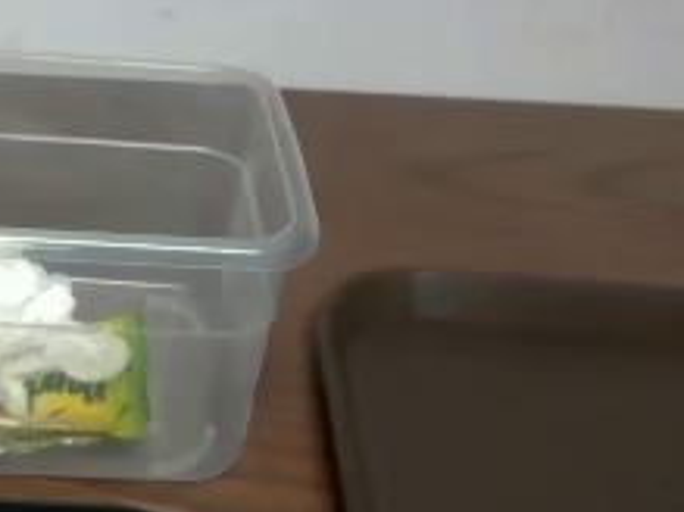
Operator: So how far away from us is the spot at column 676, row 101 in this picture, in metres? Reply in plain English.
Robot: Looking through the camera, the spot at column 676, row 101 is about 0.690 metres away.
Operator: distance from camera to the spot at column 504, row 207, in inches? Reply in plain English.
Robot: Relative to the camera, the spot at column 504, row 207 sits at a depth of 21.3 inches.
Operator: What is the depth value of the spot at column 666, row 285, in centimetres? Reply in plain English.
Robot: The camera is separated from the spot at column 666, row 285 by 50.0 centimetres.
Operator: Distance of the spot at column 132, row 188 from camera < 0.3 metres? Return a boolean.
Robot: False
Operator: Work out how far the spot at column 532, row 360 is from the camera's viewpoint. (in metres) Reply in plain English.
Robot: The distance from the camera to the spot at column 532, row 360 is 0.431 metres.
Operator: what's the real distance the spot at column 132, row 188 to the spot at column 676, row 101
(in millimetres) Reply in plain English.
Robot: The direct distance between the spot at column 132, row 188 and the spot at column 676, row 101 works out to 415 millimetres.
